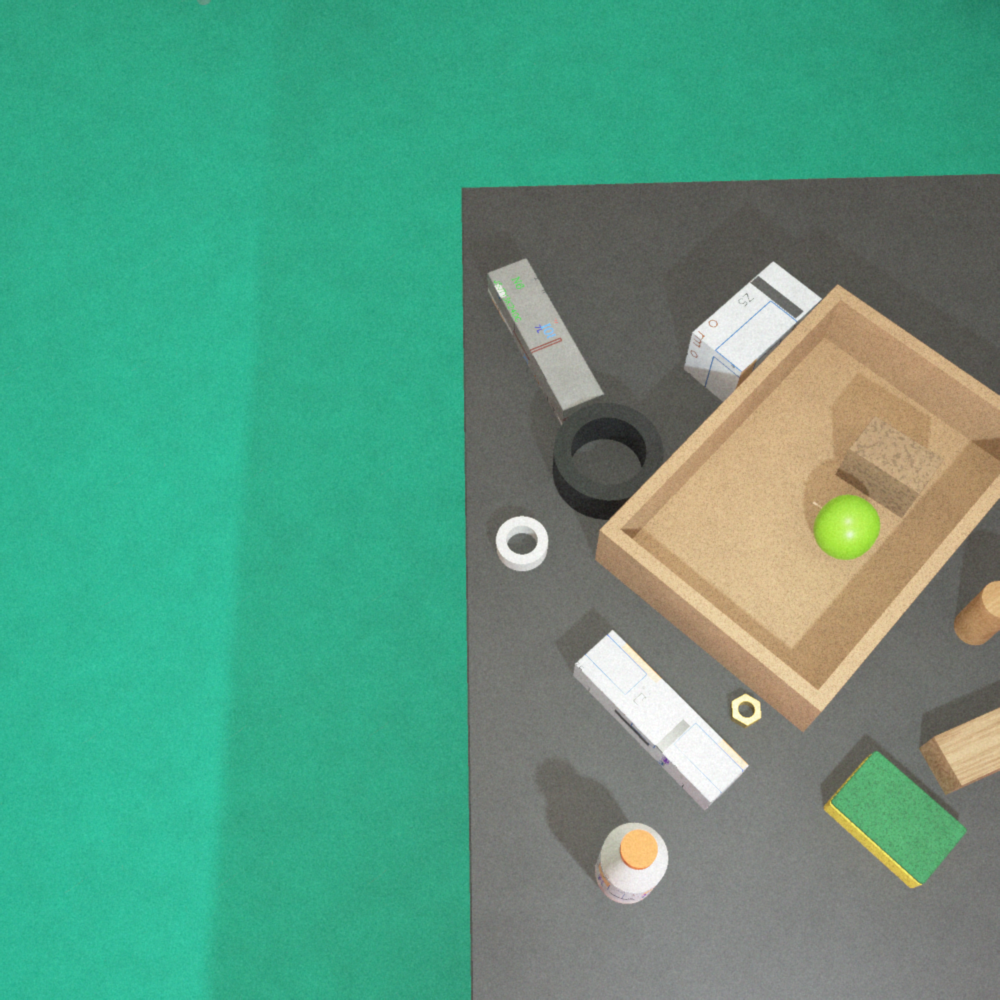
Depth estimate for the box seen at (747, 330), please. About 124 centimetres.
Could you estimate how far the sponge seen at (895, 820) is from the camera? About 107 centimetres from the camera.
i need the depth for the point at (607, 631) Close to 118 centimetres.
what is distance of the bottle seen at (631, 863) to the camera Looks like 96 centimetres.
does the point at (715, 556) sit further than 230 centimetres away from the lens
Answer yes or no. No.
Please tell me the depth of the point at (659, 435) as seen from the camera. Somewhere near 122 centimetres.
